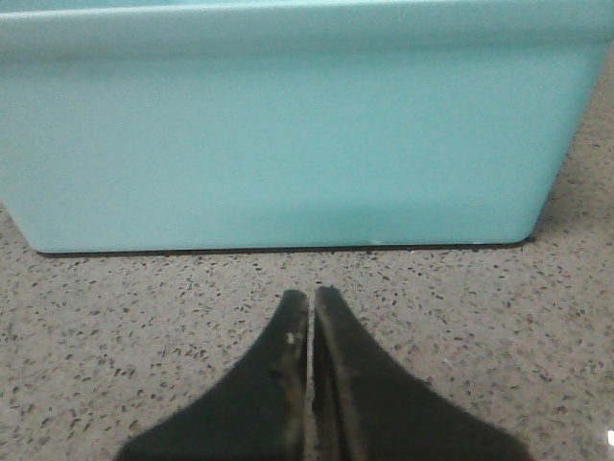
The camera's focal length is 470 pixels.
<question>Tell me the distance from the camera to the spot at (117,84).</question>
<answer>Roughly 154 mm.</answer>
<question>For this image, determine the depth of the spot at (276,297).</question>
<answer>Approximately 181 mm.</answer>
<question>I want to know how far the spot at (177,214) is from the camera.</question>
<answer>188 mm or so.</answer>
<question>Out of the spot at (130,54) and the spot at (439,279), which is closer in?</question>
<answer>The spot at (130,54) is closest.</answer>
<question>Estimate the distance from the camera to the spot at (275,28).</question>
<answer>Somewhere near 142 mm.</answer>
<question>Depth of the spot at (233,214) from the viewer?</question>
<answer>Roughly 187 mm.</answer>
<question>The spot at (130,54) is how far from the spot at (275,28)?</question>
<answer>approx 46 mm</answer>
